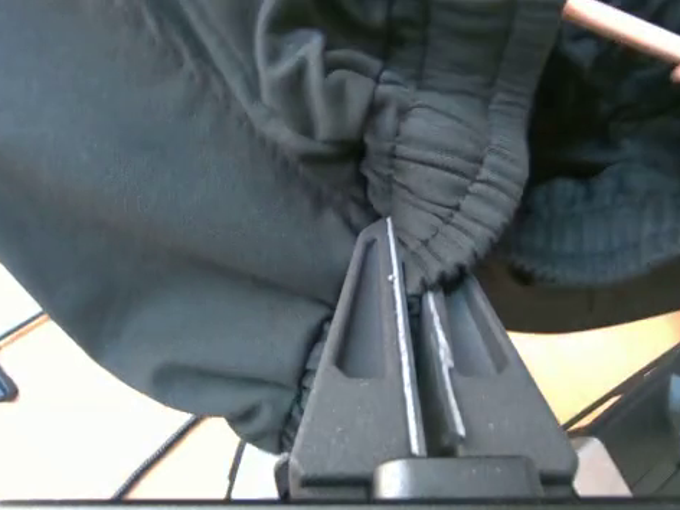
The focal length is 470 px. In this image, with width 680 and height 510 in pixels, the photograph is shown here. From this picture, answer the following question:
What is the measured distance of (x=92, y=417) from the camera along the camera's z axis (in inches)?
41.95

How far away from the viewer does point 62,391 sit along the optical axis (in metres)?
1.055

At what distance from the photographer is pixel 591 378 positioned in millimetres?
1218

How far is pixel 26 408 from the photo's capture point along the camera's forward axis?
1.040 metres

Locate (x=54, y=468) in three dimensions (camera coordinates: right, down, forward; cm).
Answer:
(-61.5, 46.2, 103.8)

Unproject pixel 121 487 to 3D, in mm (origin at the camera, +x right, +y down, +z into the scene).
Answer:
(-465, 499, 1022)

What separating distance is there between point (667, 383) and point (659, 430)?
0.157ft

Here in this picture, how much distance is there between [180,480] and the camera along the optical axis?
42.14 inches

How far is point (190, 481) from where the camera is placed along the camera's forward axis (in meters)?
1.073

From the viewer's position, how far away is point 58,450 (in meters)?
1.045

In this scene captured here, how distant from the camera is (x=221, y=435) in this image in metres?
1.101

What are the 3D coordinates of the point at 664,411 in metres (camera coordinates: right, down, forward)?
(0.329, 0.159, 0.449)

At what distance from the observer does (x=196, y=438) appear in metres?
1.093
